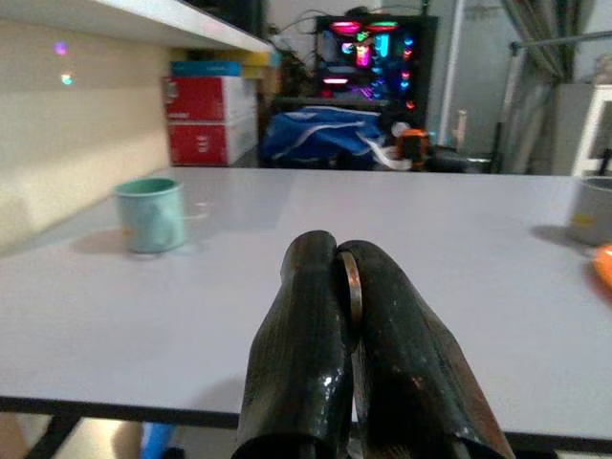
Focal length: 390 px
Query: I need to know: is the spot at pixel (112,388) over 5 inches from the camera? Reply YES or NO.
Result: YES.
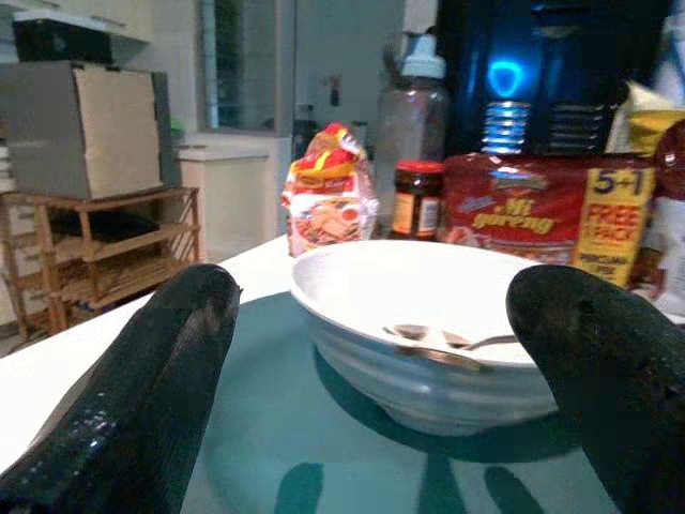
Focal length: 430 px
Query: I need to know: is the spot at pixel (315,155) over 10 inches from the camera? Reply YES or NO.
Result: YES.
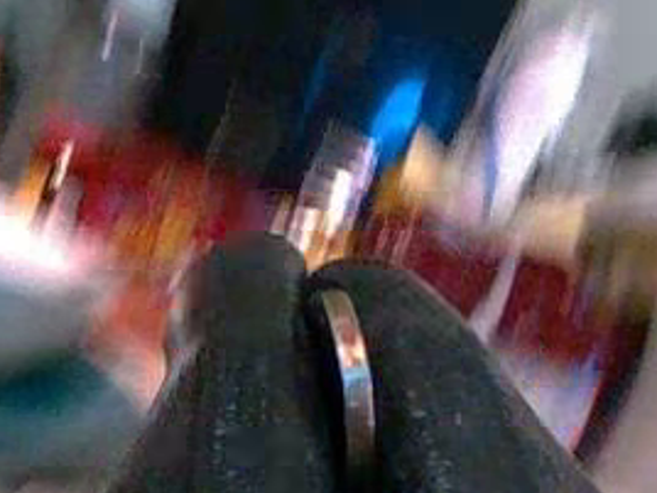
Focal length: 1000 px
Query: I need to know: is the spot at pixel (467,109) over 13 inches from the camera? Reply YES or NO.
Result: YES.
